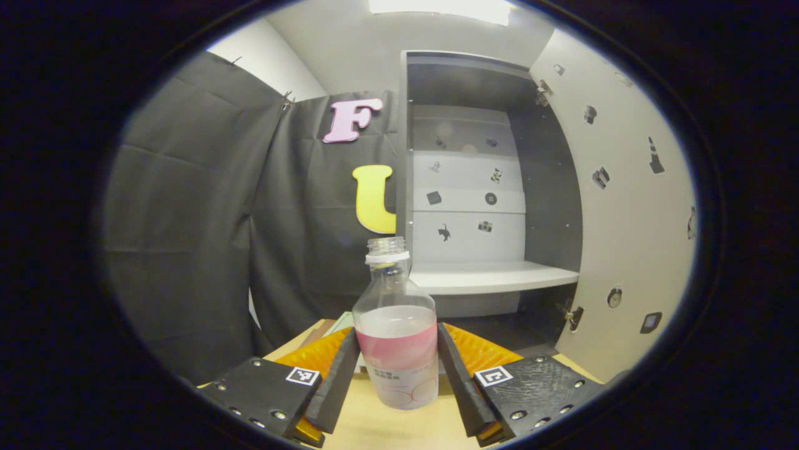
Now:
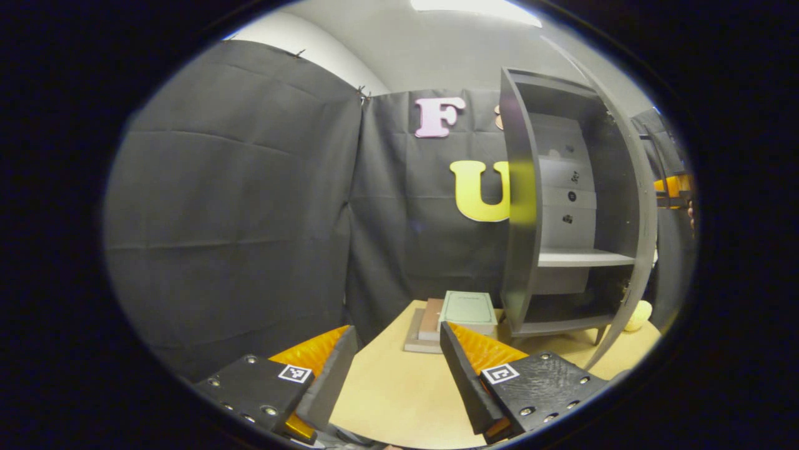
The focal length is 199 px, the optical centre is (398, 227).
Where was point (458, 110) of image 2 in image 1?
[373, 111]
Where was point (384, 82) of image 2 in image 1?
[323, 87]
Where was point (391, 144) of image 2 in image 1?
[298, 151]
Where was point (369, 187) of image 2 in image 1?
[271, 197]
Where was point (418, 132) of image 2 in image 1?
[326, 137]
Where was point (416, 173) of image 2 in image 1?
[317, 181]
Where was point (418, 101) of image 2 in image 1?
[334, 105]
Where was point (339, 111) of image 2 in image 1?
[255, 118]
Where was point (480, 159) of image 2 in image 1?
[388, 163]
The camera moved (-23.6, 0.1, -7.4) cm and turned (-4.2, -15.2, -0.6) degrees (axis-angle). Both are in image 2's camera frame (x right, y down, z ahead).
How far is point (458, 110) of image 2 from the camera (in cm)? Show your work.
Match in image 1: (373, 111)
Lens distortion: too large to triangulate
Depth ≈ 92.5 cm
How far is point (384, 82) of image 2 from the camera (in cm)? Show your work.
Match in image 1: (323, 87)
Lens distortion: too large to triangulate
Depth ≈ 204.1 cm
